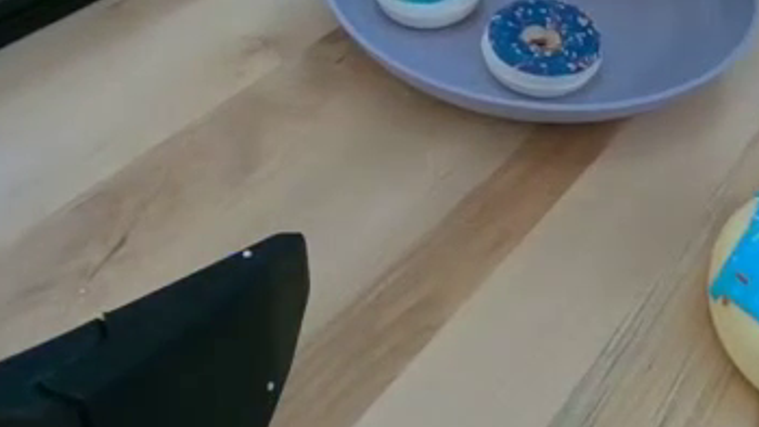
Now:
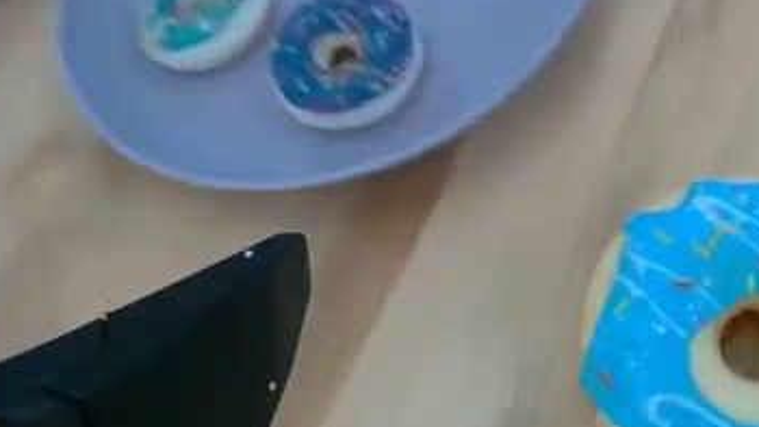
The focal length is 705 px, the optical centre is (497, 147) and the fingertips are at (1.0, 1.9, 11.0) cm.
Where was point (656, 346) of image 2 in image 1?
out of view
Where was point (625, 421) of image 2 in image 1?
[755, 308]
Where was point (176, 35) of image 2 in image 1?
out of view
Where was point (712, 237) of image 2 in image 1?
out of view
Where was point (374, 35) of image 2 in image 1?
[574, 33]
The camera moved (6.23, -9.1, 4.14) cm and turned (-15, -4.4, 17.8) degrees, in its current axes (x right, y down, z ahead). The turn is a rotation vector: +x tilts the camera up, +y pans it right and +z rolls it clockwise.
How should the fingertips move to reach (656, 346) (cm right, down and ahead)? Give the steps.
Same point in image 1: out of view, so can't triangulate
Estimated depth ≈ 15.4 cm
Right of the camera = (x − centre x) × depth ÷ focal length = (656 − 497) × 15.4 ÷ 705 = 3.5 cm
Down from the camera = (y − centre y) × depth ÷ focal length = (346 − 147) × 15.4 ÷ 705 = 4.3 cm
From the fingertips = (right, down, depth) − fingertips = (3.5, 4.3, 15.4) − (1.0, 1.9, 11.0) = (2.5, 2.4, 4.4) cm
If I closed now, would that point be between the fingertips? no
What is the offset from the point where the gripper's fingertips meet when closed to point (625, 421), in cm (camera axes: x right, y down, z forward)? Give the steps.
Same point in image 1: (755, 308)
Lens distortion: small
Corrected for the turn = (755, 308) rotated by (15, 4.4, -17.8) degrees = (824, 29)
Disparity in y = 29 − 421 = -392 px
Pixels from centre = 29 − 147 = -118 px
Depth = (focal length × move down − pixels from centre × move ahead) ÷ disparity = (705 × (-9.1) − (-118) × 4.14) ÷ (-392) = (-6415.5 − (-488.52)) ÷ (-392) = -5926.98 ÷ (-392) = 15.1 cm
Right of the camera = (x − centre x) × depth ÷ focal length = (625 − 497) × 15.1 ÷ 705 = 2.7 cm
Down from the camera = (y − centre y) × depth ÷ focal length = (421 − 147) × 15.1 ÷ 705 = 5.9 cm
From the fingertips = (right, down, depth) − fingertips = (2.7, 5.9, 15.1) − (1.0, 1.9, 11.0) = (1.7, 4.0, 4.1) cm
If I closed now, would that point be between the fingertips? no
